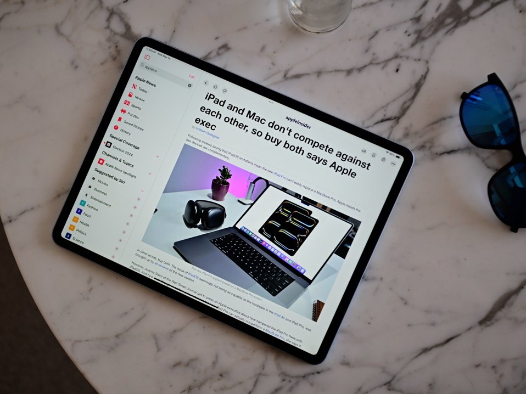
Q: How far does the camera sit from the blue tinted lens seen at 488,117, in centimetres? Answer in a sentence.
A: From the viewpoint of this photo, the blue tinted lens seen at 488,117 is 51.3 cm away.
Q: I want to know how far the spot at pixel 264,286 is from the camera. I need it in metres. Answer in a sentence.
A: Seen from the camera, the spot at pixel 264,286 lies at a depth of 0.519 m.
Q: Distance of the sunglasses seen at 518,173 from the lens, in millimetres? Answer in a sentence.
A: From where the picture was taken, the sunglasses seen at 518,173 is about 514 mm away.
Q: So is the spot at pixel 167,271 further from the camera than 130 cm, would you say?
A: No
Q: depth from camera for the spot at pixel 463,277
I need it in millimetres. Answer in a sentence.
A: The spot at pixel 463,277 is at a depth of 532 mm.
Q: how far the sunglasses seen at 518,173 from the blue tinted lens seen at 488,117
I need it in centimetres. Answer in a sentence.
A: distance from the sunglasses seen at 518,173 to the blue tinted lens seen at 488,117 is roughly 6.0 cm
